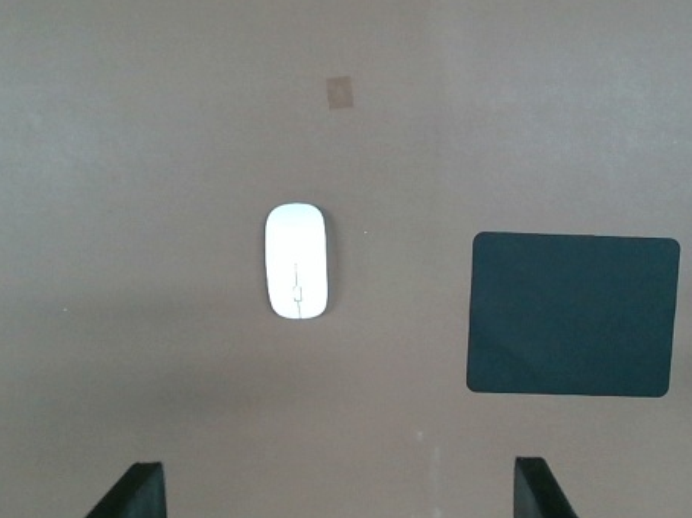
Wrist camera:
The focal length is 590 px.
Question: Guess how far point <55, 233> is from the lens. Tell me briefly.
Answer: I'd say 23.5 inches.

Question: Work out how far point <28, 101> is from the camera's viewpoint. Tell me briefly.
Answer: Its depth is about 22.9 inches.

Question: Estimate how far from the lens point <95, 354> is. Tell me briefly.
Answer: It's roughly 23.9 inches from the lens.

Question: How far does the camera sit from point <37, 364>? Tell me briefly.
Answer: It's roughly 24.1 inches from the lens.

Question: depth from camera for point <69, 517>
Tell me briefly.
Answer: That's 24.8 inches.

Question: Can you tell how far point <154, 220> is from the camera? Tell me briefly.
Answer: Close to 23.2 inches.

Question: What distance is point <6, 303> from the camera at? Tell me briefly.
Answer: Around 23.9 inches.

